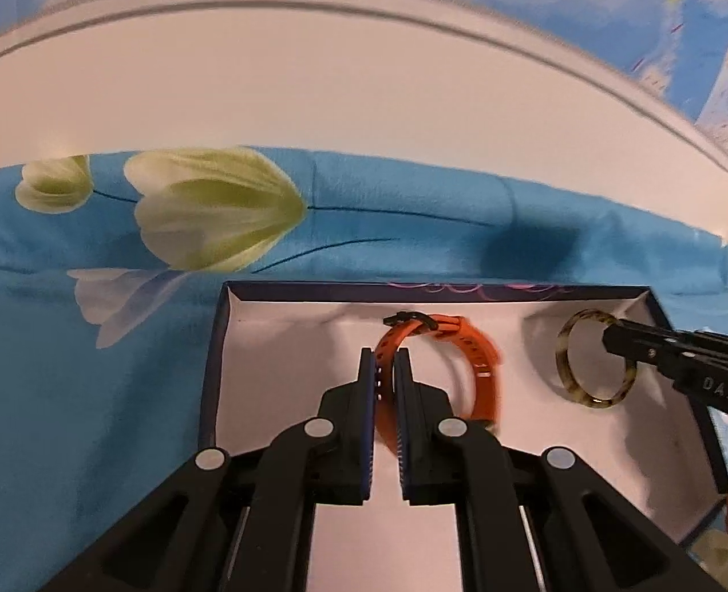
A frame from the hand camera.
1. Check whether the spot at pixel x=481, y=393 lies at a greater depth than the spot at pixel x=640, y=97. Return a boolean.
False
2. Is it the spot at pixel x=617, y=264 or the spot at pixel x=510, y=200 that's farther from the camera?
The spot at pixel x=617, y=264
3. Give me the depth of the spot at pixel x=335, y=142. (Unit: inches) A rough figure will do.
~8 inches
